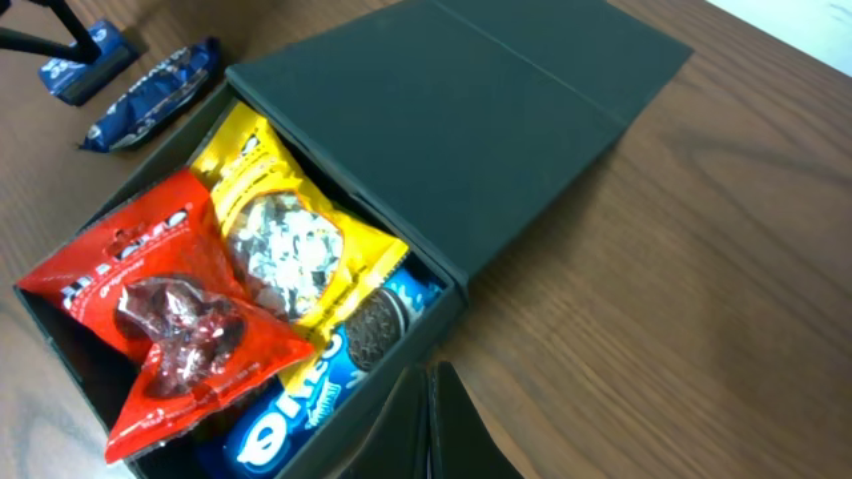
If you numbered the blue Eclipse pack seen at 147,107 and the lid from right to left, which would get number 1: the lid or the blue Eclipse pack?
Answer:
the lid
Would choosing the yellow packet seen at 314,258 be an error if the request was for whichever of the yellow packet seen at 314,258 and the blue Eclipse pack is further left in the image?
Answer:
yes
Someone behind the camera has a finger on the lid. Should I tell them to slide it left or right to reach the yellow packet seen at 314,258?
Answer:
left
